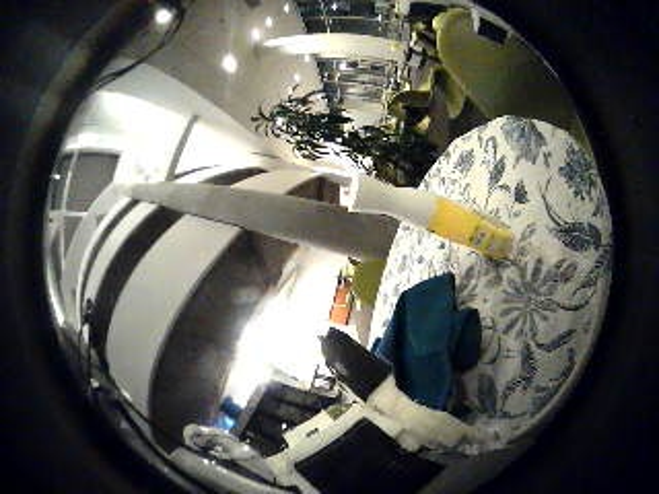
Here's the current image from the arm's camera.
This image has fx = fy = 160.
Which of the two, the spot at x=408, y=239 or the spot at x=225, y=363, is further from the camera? The spot at x=225, y=363.
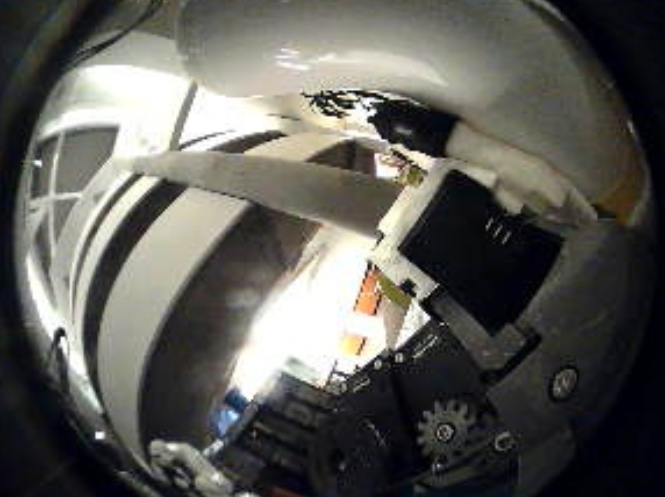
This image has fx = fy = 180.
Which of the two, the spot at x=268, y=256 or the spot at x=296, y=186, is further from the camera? The spot at x=268, y=256.
